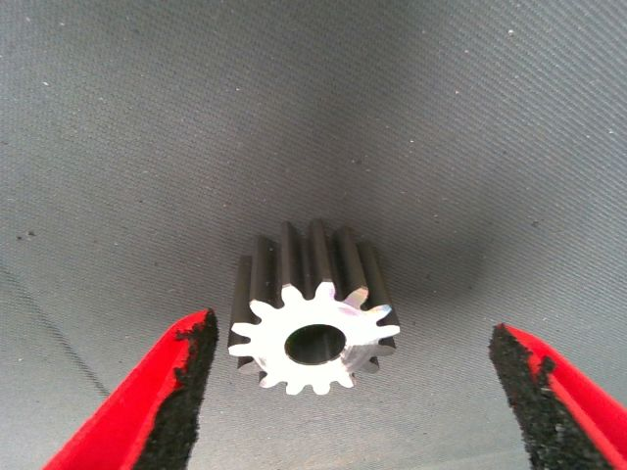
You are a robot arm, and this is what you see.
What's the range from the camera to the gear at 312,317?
8.3 cm
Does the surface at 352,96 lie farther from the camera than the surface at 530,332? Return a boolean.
False
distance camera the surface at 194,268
10.5 cm
